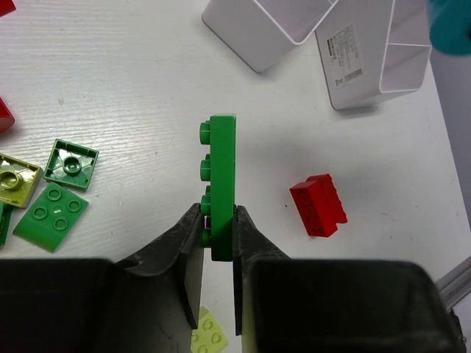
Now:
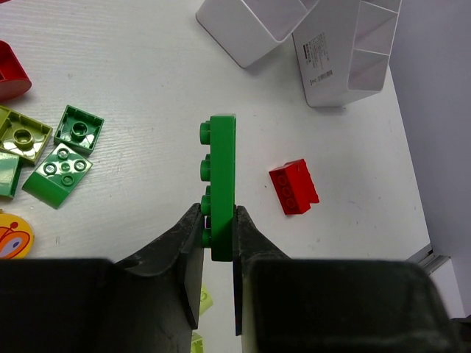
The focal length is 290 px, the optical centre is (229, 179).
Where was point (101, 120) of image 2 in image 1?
[96, 152]
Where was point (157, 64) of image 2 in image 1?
[159, 78]
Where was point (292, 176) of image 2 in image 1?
[316, 194]
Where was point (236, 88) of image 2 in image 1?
[250, 97]
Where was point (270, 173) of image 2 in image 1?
[291, 191]
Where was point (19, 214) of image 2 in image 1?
hidden
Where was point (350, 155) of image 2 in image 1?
[382, 161]
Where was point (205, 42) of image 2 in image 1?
[214, 47]
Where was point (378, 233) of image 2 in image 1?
[415, 246]
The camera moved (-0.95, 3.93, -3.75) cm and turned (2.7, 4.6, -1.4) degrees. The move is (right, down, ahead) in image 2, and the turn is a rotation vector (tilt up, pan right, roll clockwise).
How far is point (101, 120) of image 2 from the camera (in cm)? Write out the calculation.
Same point in image 1: (96, 152)
Lens distortion: small
Without the rotation = (96, 152) rotated by (-2.7, -4.6, 1.4) degrees = (68, 161)
Shift in y = 161 - 120 = 41 px
Pixels from centre = 161 - 179 = -18 px
Depth = (focal length * move down - pixels from centre * move ahead) / shift = (290 * 3.93 - (-18) * (-3.75)) / 41 = (1139.7 - 67.5) / 41 = 1072.2 / 41 = 26.2 cm
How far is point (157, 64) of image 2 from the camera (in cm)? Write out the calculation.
Same point in image 1: (159, 78)
Lens distortion: small
Without the rotation = (159, 78) rotated by (-2.7, -4.6, 1.4) degrees = (137, 89)
Shift in y = 89 - 64 = 25 px
Pixels from centre = 89 - 179 = -90 px
Depth = (focal length * move down - pixels from centre * move ahead) / shift = (290 * 3.93 - (-90) * (-3.75)) / 25 = (1139.7 - 337.5) / 25 = 802.2 / 25 = 32.1 cm
